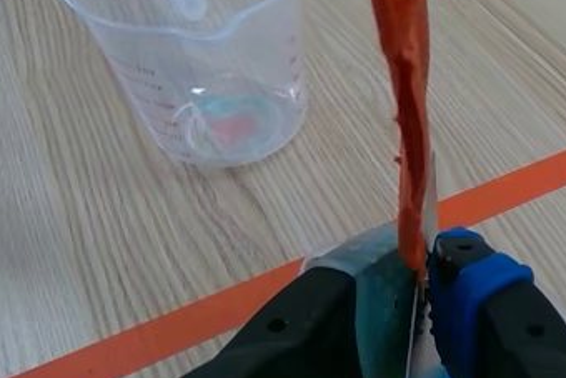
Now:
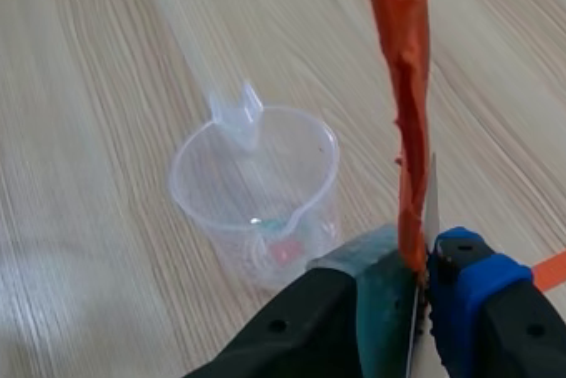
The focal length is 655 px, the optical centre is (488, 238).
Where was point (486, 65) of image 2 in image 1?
out of view
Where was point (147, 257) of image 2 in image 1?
[43, 135]
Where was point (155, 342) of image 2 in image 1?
[39, 232]
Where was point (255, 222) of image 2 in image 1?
[193, 96]
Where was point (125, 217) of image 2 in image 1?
[21, 91]
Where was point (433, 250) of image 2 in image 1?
on the gripper
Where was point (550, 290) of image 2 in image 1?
out of view
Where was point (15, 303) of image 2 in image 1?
out of view
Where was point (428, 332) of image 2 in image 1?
moved
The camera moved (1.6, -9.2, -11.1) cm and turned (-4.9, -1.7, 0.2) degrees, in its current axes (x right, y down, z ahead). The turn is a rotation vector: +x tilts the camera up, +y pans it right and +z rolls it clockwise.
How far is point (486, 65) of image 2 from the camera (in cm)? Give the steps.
Same point in image 1: out of view, so can't triangulate
Depth ≈ 54.1 cm
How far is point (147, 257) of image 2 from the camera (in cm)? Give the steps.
Same point in image 1: (43, 135)
Lens distortion: too large to triangulate
Depth ≈ 43.4 cm
